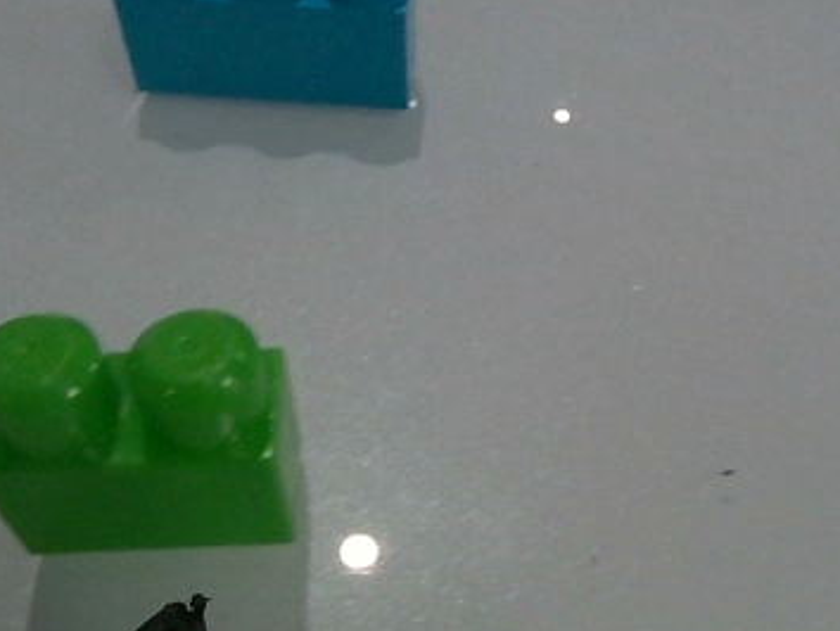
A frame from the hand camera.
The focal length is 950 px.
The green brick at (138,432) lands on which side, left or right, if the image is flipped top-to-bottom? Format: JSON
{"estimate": "left"}
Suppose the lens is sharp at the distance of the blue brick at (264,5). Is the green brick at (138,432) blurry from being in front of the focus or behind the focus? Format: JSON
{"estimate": "in front of the focus"}
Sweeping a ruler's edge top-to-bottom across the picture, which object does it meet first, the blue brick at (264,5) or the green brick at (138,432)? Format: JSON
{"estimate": "the blue brick"}
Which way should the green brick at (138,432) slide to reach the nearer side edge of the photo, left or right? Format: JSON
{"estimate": "left"}
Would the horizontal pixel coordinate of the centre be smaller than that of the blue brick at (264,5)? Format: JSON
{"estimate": "no"}
